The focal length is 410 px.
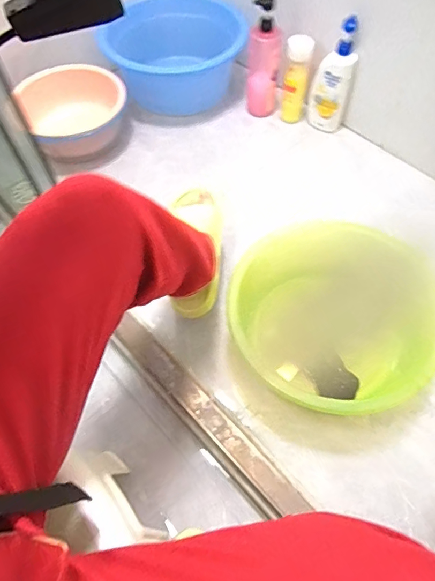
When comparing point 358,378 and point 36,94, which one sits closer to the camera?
point 358,378

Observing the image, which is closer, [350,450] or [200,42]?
[350,450]

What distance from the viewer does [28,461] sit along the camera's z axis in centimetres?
37.3

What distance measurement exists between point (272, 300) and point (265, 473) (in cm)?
31.6

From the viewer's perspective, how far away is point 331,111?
1.047 metres

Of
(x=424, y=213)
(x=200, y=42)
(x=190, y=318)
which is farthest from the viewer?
(x=200, y=42)

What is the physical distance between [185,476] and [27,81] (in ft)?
3.527

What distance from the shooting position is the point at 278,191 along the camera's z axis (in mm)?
1061

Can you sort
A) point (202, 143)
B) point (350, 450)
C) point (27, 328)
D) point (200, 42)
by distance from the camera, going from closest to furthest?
point (27, 328) → point (350, 450) → point (202, 143) → point (200, 42)

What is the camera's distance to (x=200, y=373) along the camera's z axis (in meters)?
0.826

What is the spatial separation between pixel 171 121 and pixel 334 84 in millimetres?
452

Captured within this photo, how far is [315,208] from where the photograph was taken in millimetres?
1019

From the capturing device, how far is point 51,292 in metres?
0.342

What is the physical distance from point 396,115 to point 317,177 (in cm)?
25.6

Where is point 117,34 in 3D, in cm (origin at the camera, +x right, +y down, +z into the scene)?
(-27.5, -70.5, 116.4)

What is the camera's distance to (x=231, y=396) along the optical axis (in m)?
0.792

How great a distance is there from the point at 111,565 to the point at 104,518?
0.208 meters

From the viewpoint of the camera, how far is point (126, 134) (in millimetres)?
1084

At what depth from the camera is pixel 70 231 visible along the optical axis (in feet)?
1.158

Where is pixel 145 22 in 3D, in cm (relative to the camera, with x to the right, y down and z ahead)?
(-19.8, -74.5, 117.1)

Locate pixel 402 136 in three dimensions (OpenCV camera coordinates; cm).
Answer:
(48.3, -40.2, 107.6)

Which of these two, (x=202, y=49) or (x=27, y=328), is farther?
(x=202, y=49)

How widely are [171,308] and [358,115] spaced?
2.384ft
